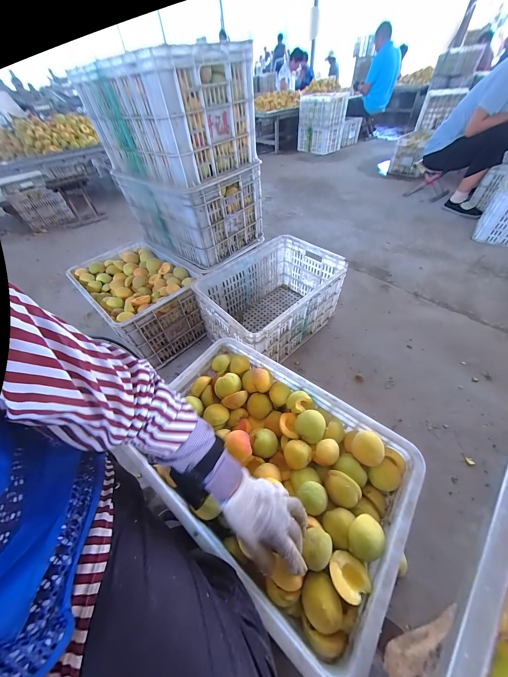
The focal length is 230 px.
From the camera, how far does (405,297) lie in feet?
3.767

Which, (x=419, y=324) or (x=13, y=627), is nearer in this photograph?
(x=13, y=627)

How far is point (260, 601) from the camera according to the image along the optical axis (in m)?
0.326

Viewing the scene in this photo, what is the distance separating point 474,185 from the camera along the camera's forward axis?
1.692 meters

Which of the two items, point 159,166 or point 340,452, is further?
point 159,166

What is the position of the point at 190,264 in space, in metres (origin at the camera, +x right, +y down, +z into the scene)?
(-0.264, -0.307, 0.941)

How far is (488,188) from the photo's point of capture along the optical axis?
1.647m

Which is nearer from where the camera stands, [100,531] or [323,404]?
[100,531]

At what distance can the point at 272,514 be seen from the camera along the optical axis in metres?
0.330

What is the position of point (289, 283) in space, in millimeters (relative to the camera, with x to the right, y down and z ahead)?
(186, -293, 1205)

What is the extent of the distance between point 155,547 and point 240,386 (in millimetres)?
328

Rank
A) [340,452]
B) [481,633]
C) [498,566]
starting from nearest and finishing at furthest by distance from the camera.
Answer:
[481,633], [498,566], [340,452]

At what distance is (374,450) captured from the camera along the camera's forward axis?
1.430 feet

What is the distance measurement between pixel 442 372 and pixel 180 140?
1.187 meters

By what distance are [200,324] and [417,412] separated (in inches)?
34.73

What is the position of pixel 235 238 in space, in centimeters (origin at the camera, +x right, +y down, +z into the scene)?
(-7.8, -41.9, 95.0)

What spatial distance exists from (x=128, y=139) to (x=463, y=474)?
148.7 centimetres

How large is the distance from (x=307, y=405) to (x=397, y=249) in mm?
1461

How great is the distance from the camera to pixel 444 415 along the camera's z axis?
2.469 ft

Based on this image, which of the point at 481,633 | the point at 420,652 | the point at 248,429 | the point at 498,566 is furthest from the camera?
the point at 248,429

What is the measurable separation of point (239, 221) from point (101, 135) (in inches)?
25.13

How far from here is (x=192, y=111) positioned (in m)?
0.628

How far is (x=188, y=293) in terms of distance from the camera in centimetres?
86.2
